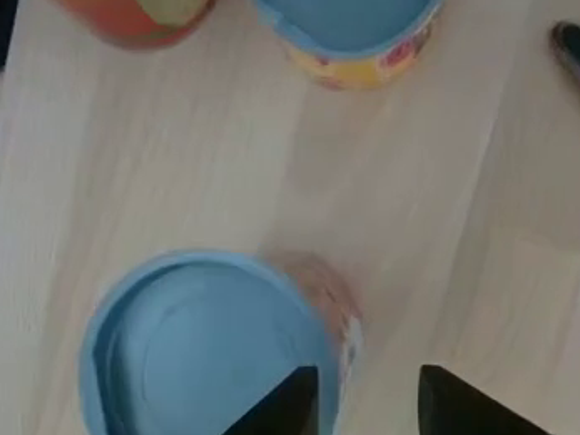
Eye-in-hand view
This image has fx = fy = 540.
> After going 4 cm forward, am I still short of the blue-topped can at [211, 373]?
Nope
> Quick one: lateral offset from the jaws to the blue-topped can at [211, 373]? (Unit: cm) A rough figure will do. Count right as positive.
-4
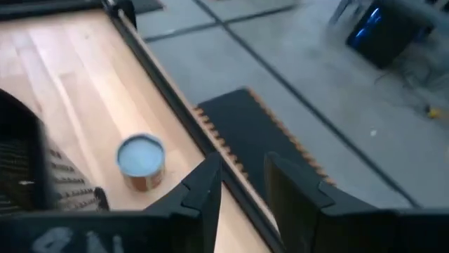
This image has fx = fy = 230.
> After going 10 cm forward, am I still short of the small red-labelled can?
Yep
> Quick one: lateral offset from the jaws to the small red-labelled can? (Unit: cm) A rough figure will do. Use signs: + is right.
-12
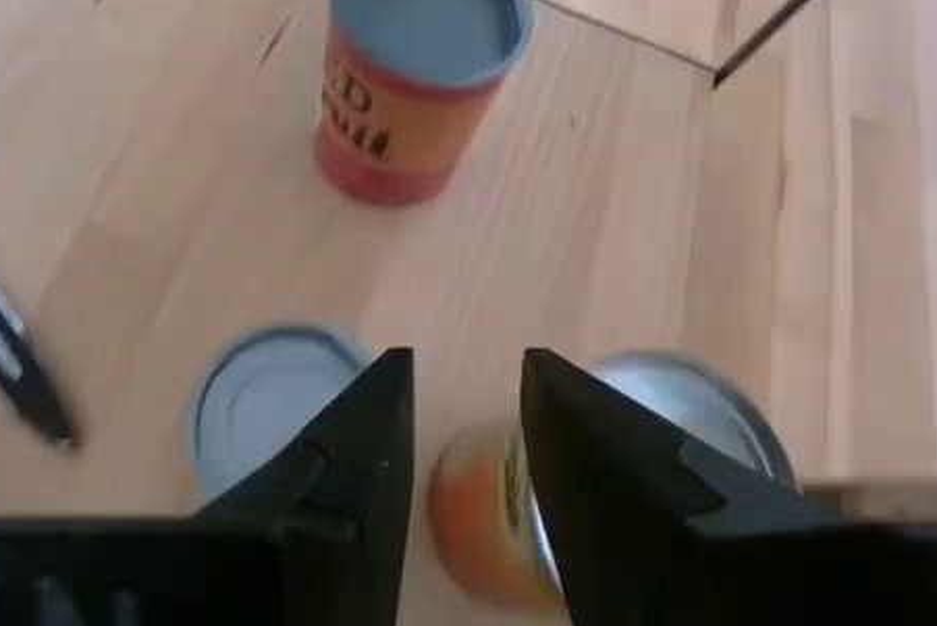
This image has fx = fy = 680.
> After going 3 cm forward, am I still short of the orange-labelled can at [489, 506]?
Yep
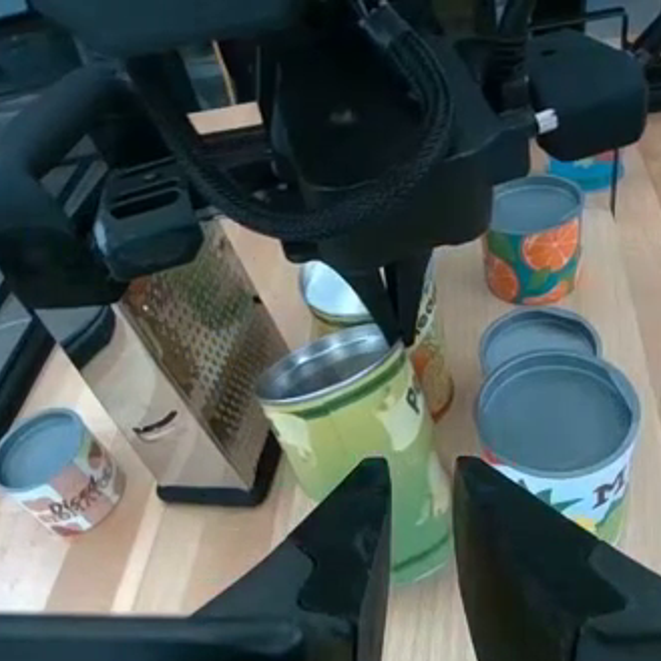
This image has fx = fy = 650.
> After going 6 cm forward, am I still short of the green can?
Yep
